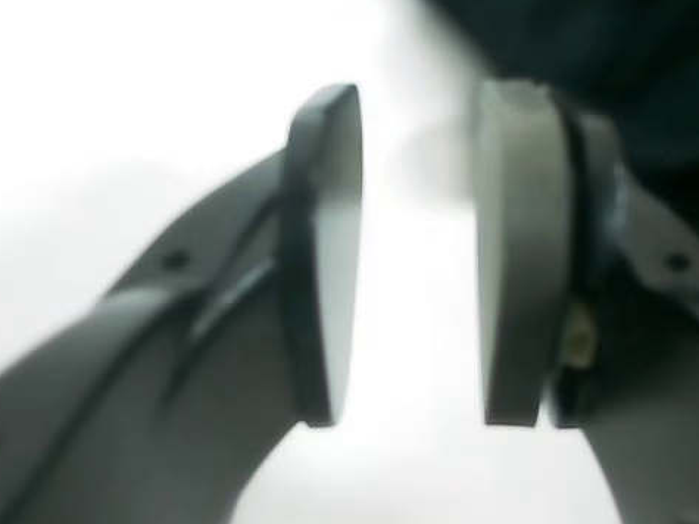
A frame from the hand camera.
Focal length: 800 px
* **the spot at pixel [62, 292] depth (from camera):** 20cm
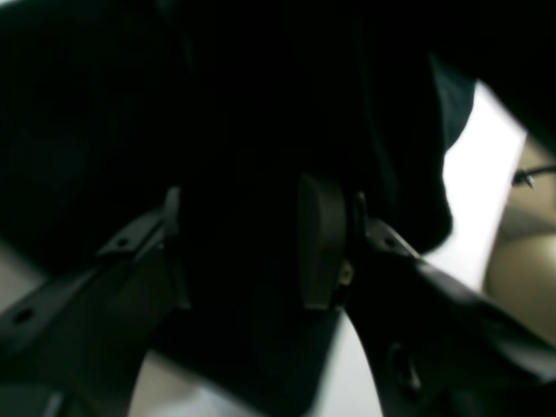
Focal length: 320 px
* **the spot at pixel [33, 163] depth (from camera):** 10cm
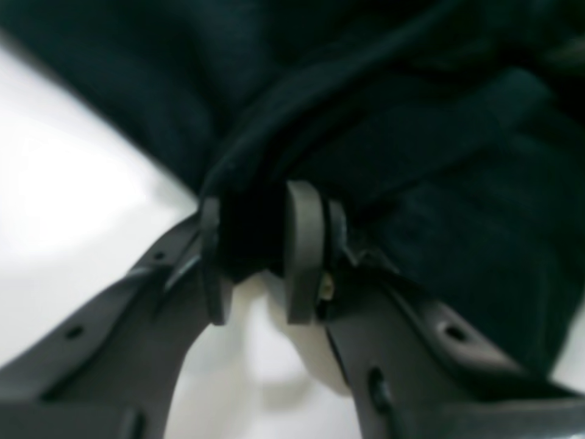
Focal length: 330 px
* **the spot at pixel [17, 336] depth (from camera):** 10cm
